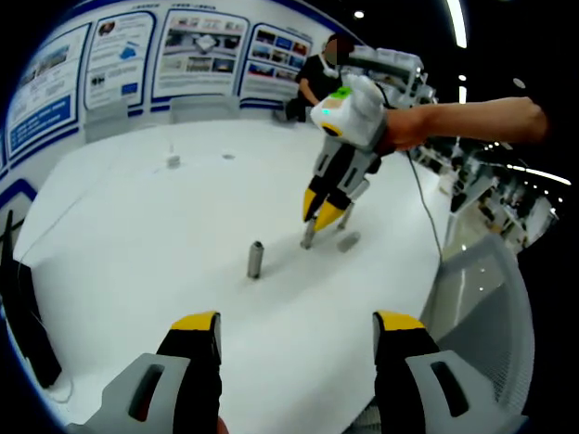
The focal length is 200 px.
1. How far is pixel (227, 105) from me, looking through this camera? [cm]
Roughly 98.8 cm from the viewpoint.
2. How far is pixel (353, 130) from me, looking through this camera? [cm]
Roughly 18.5 cm from the viewpoint.
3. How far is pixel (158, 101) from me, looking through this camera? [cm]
Roughly 139.6 cm from the viewpoint.
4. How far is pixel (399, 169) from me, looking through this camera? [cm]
Roughly 95.8 cm from the viewpoint.
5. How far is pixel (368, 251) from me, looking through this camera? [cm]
Roughly 33.3 cm from the viewpoint.
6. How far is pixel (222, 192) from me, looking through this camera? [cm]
Roughly 38.7 cm from the viewpoint.
